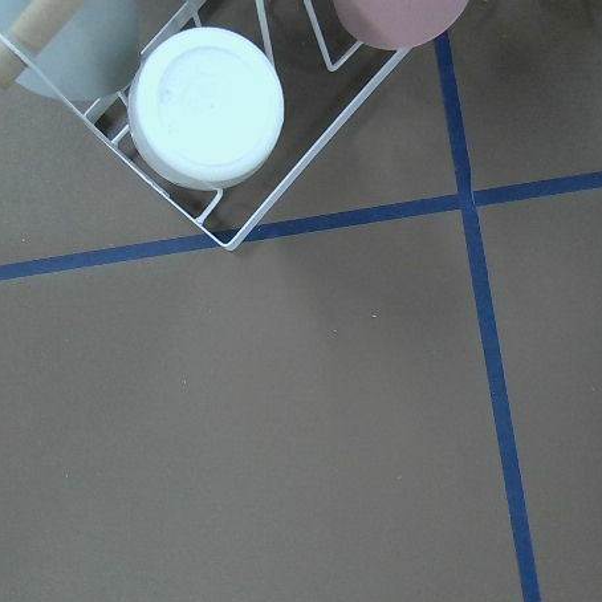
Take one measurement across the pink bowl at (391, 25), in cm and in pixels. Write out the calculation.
Real size ≈ 5.8 cm
Opposite edges: (344, 25), (451, 25)
Apparent size = 451 − 344 = 107 px
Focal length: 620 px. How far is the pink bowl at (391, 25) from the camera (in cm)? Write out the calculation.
Depth = focal length × real size ÷ apparent size = 620 × 5.8 ÷ 107 = 33.6 cm
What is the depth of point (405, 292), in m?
0.384
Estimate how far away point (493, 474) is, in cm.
37.1
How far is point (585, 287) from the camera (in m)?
0.373
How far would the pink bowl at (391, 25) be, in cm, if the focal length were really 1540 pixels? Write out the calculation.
Depth = focal length × real size ÷ apparent size = 1540 × 5.8 ÷ 107 = 83.5 cm
